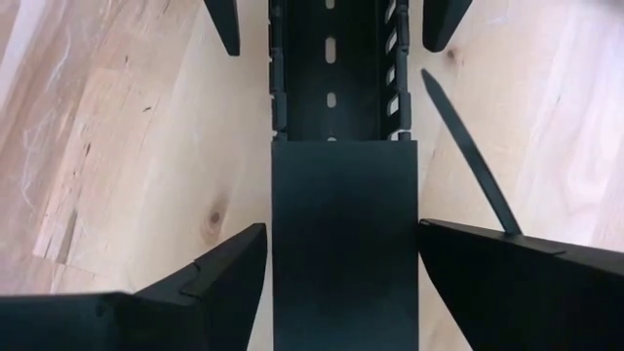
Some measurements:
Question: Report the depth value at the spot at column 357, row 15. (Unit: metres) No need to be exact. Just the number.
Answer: 0.14

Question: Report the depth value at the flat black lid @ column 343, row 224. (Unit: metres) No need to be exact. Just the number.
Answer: 0.10

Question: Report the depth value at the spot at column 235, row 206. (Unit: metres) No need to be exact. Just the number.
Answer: 0.16

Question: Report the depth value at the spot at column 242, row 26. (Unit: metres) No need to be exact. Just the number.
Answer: 0.16

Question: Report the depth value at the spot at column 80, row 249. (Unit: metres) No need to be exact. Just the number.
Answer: 0.16

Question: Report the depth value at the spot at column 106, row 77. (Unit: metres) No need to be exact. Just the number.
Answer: 0.16

